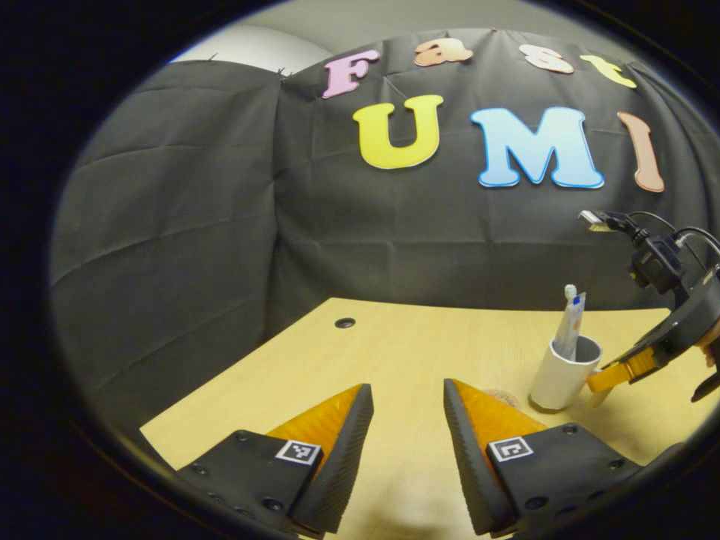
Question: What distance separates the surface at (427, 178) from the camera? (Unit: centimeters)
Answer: 76.3 centimeters

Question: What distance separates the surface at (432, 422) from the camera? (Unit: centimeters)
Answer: 29.5 centimeters

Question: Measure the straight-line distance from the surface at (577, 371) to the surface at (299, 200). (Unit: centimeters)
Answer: 117.7 centimeters

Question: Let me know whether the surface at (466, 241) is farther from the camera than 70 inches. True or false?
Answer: false

